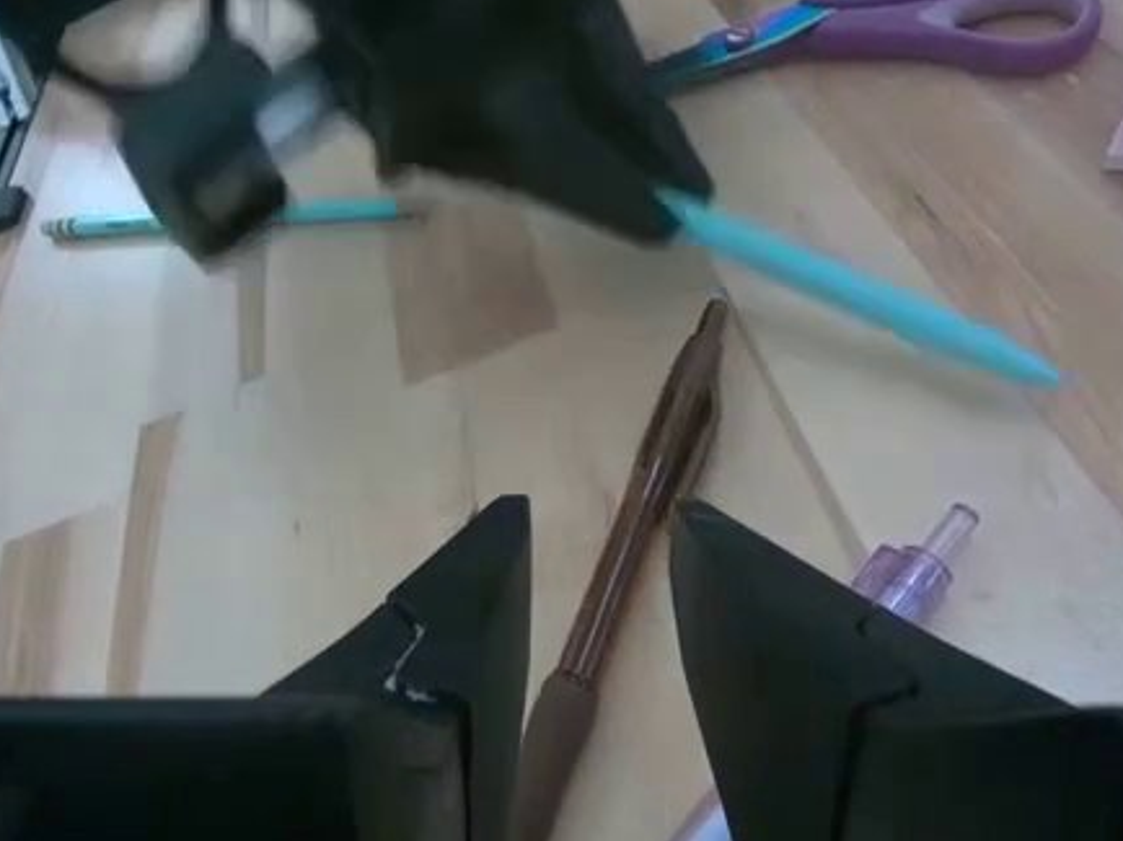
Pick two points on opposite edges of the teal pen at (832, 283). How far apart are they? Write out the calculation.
Actual size: about 8.9 cm
Edge pixels: (678, 215), (1056, 382)
Apparent size = sqrt((1056 - 678)^2 + (382 - 215)^2) = 413 px
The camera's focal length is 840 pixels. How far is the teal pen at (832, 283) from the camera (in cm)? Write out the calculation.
Distance = focal length * actual size / apparent size = 840 * 8.9 / 413 = 18.1 cm
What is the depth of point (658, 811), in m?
0.149
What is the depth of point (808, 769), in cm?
6.7
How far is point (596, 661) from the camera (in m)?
0.168
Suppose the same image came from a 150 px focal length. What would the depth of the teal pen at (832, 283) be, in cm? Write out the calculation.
Distance = focal length * actual size / apparent size = 150 * 8.9 / 413 = 3.2 cm
